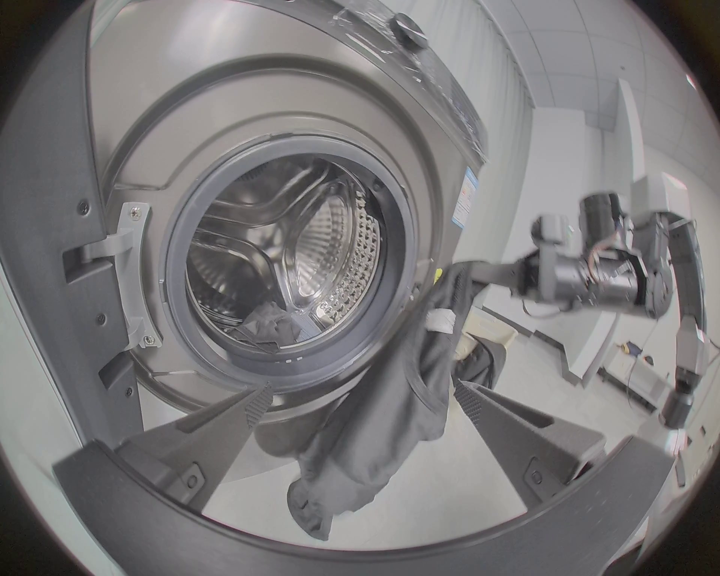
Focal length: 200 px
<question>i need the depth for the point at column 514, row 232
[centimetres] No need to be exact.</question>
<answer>Looks like 184 cm.</answer>
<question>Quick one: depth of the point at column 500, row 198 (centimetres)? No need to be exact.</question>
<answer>Close to 145 cm.</answer>
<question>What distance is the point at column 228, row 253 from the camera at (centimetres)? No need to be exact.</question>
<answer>The camera is 39 cm from the point at column 228, row 253.</answer>
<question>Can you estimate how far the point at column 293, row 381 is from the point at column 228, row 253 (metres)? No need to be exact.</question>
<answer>That's roughly 0.32 m.</answer>
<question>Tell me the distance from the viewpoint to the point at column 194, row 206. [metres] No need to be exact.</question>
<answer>It's roughly 0.11 m from the lens.</answer>
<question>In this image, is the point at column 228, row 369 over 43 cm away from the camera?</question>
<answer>Nope</answer>
